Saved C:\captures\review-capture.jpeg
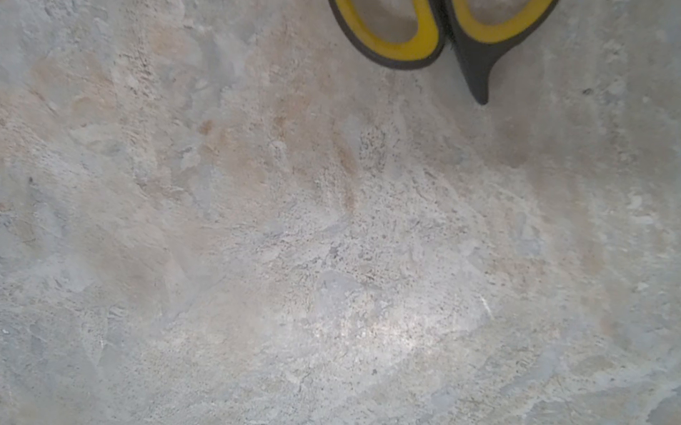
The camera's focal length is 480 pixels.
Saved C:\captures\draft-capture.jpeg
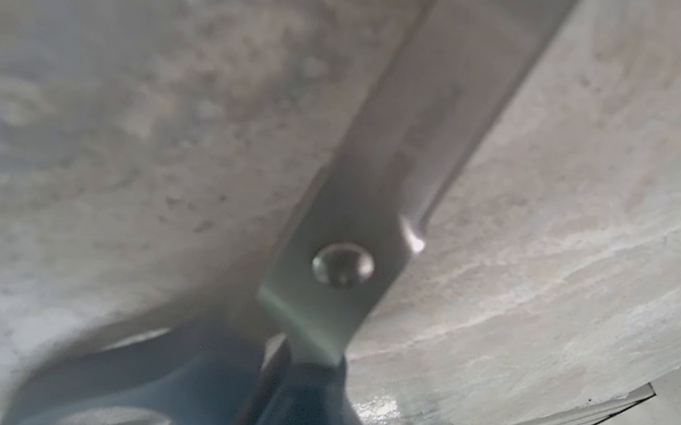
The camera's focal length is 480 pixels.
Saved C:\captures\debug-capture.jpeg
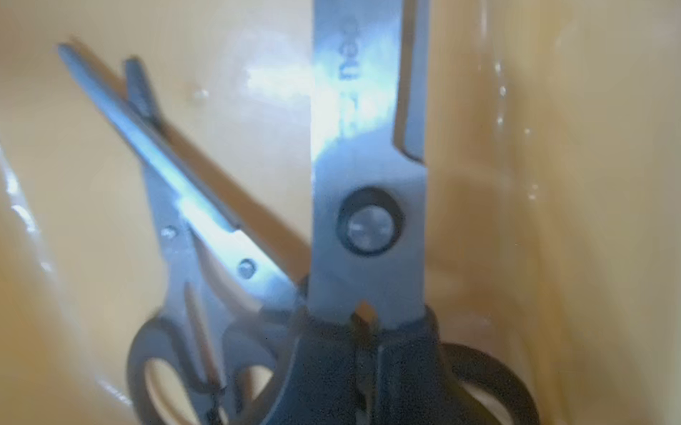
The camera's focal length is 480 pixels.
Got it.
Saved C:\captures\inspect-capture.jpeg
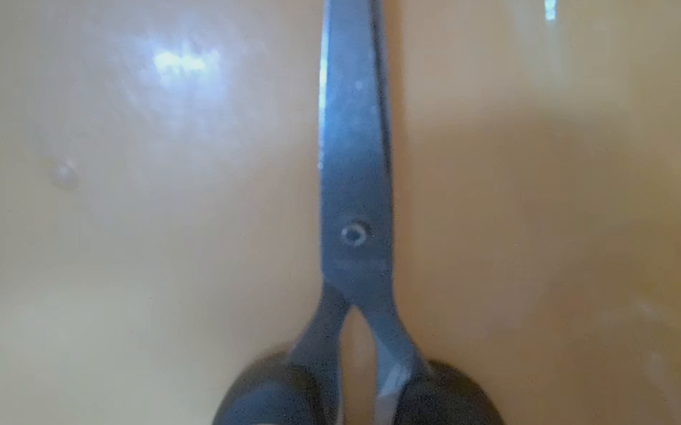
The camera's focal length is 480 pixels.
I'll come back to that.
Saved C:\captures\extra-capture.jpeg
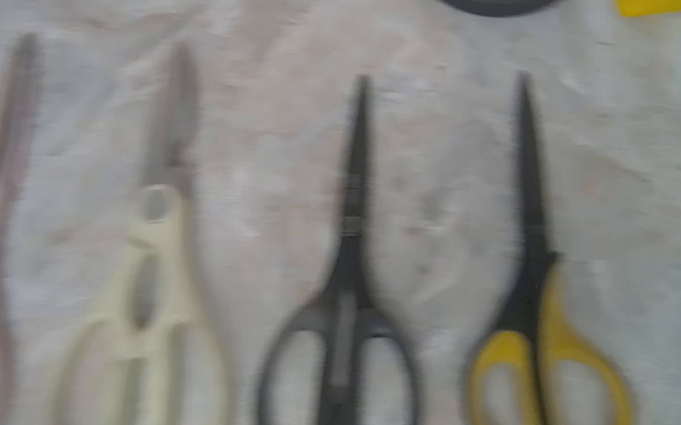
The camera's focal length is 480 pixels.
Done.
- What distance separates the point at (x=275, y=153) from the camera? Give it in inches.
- 9.9 inches.
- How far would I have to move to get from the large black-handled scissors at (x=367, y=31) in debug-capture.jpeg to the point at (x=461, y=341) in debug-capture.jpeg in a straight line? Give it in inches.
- 3.4 inches.
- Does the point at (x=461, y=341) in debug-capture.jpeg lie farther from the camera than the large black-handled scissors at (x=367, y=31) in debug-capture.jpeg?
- Yes.
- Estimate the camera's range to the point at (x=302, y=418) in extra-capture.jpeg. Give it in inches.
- 8.8 inches.
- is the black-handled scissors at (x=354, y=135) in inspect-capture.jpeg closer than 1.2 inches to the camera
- No.
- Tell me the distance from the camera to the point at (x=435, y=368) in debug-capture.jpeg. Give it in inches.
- 3.2 inches.
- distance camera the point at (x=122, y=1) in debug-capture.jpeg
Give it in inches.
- 4.6 inches.
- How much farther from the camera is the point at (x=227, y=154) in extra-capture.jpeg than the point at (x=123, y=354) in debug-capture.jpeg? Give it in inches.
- 3.9 inches.
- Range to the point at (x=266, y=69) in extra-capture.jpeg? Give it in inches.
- 10.3 inches.
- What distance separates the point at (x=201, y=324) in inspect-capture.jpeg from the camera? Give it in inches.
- 3.8 inches.
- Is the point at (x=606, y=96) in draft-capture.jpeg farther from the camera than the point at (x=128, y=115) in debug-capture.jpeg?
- No.
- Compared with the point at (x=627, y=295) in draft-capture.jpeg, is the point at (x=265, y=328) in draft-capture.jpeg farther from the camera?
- No.
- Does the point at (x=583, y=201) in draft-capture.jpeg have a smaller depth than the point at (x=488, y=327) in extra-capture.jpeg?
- Yes.
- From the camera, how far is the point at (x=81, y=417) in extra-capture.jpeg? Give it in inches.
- 9.3 inches.
